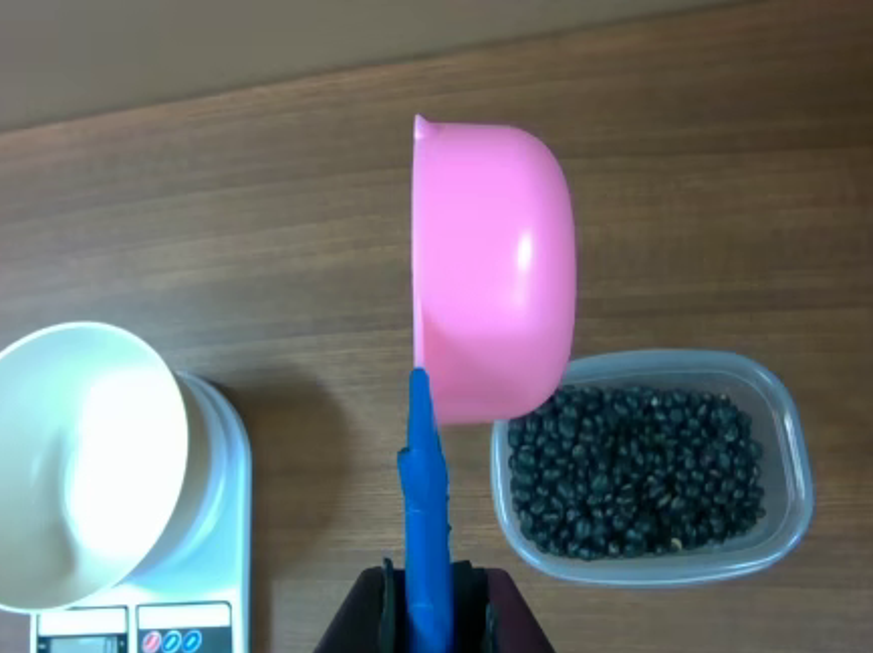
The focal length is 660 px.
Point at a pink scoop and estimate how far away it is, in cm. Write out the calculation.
Location: (492, 230)
Opposite edges: (414, 271), (573, 271)
Size in the image = 573 - 414 = 159 px
Real size ≈ 3.3 cm
Distance = focal length × real size / size in the image = 660 × 3.3 / 159 = 13.7 cm
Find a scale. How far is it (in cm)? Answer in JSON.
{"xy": [144, 647], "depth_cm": 41.8}
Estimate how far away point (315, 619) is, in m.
0.424
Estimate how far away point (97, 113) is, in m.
0.578
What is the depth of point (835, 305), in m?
0.420
